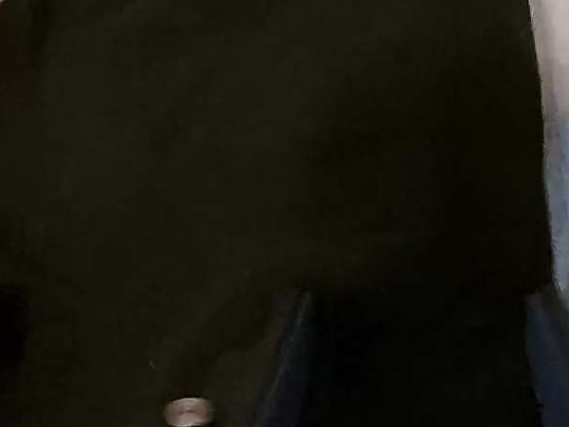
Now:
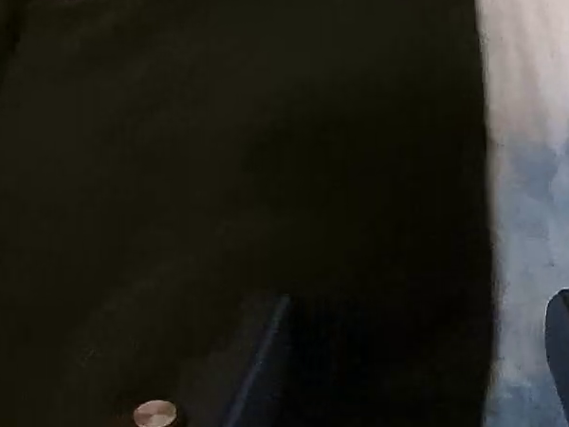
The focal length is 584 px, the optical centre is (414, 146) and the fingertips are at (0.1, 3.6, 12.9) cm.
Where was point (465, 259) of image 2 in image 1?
[515, 253]
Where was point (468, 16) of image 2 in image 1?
out of view
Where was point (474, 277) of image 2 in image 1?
[528, 273]
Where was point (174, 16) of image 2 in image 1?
[204, 2]
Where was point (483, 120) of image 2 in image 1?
[536, 105]
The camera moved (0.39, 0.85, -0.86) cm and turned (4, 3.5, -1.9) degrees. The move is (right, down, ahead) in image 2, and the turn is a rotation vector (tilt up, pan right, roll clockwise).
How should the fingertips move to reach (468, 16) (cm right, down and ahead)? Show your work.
Match in image 1: out of view, so can't triangulate
Depth by eye ≈ 16.5 cm
Right of the camera = (x - centre x) · depth / focal length = (468 - 414) · 16.5 / 584 = 1.5 cm
Down from the camera = (y - centre y) · depth / focal length = (16 - 146) · 16.5 / 584 = -3.7 cm
Offset = (right, down, depth) - fingertips = (1.5, -3.7, 16.5) - (0.1, 3.6, 12.9) = (1.4, -7.3, 3.6) cm
Between the fingers? no
